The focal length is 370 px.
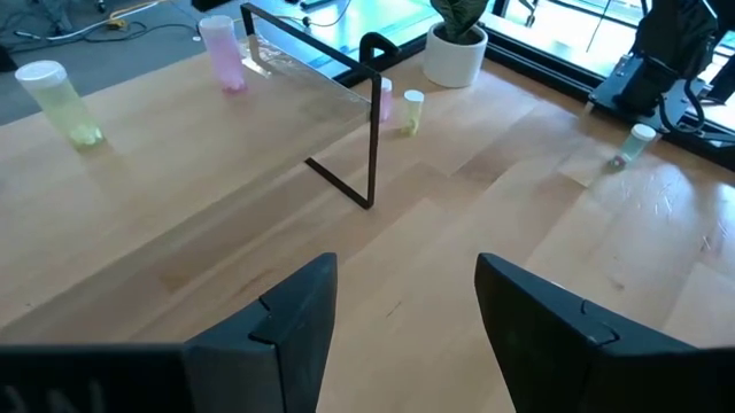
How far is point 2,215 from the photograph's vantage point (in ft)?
0.821

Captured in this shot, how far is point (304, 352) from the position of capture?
7.8 cm

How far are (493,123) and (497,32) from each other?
26.5 centimetres

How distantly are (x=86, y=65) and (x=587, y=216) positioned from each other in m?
2.849

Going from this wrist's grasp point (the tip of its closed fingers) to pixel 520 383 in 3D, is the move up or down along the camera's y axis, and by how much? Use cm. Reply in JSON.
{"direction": "down", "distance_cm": 1.8}

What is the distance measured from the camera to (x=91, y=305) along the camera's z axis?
0.364 m

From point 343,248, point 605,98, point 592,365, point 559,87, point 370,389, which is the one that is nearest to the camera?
point 592,365

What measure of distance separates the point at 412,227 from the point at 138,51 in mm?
2730

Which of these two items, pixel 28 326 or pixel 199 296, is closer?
pixel 28 326

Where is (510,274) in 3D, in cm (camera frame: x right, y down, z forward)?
(3.3, 1.5, 8.7)

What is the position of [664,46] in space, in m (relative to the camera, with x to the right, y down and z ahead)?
(0.393, -0.220, 0.492)

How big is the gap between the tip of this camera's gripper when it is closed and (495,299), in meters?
0.028

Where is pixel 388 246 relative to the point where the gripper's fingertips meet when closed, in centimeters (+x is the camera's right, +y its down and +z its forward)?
(1.0, 2.2, 31.8)

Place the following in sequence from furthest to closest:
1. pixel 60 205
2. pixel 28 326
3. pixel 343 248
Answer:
pixel 343 248, pixel 60 205, pixel 28 326

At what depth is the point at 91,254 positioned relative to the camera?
0.771ft

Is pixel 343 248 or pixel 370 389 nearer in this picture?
pixel 370 389

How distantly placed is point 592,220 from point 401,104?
1.063 ft

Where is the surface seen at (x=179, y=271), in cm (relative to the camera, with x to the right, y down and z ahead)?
(-20.3, 6.5, 39.3)

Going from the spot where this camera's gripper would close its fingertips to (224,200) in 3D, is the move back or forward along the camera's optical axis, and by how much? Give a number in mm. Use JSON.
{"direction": "forward", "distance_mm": 163}

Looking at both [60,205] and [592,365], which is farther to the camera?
[60,205]

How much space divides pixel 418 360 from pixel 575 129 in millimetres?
454

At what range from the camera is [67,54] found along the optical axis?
233.6 cm

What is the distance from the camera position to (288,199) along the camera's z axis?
0.465 metres

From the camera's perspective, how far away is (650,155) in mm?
550

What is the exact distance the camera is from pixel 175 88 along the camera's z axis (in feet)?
1.151

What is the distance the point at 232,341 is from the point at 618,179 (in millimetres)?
588

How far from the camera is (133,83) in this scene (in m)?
0.354
